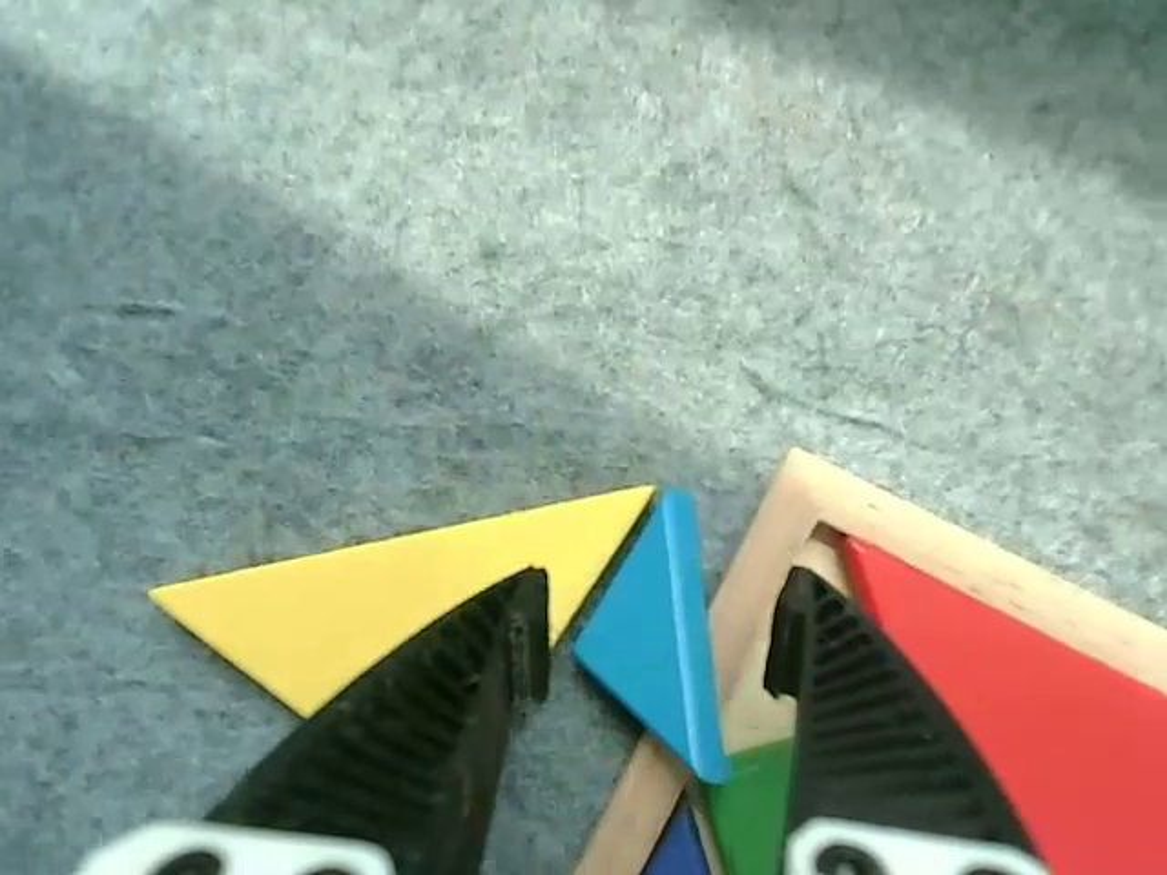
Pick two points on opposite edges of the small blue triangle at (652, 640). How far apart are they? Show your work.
Real size: about 2.4 cm
Edge pixels: (573, 649), (708, 634)
Size in the image = sqrt((708 - 573)^2 + (649 - 634)^2) = 136 px
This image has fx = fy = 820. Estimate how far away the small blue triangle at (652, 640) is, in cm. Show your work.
Depth = focal length * real size / size in the image = 820 * 2.4 / 136 = 14.5 cm
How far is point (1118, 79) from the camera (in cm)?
15.0
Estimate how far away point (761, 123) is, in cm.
15.6
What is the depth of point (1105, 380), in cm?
14.5
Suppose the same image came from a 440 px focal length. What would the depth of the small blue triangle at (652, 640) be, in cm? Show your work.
Depth = focal length * real size / size in the image = 440 * 2.4 / 136 = 7.8 cm
